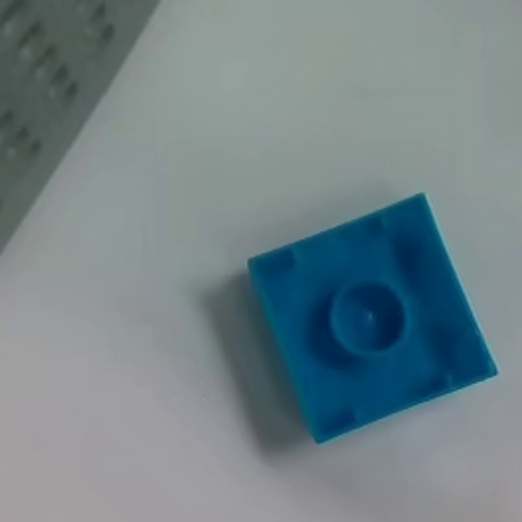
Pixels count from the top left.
Q: Would it be wrong to say the blue block seen at (368, 313) is in the left half of the picture?
A: Yes
Q: Nudging the blue block seen at (368, 313) so it sits further from the image's vertical centre line means moving it which way, right or left?
A: Right
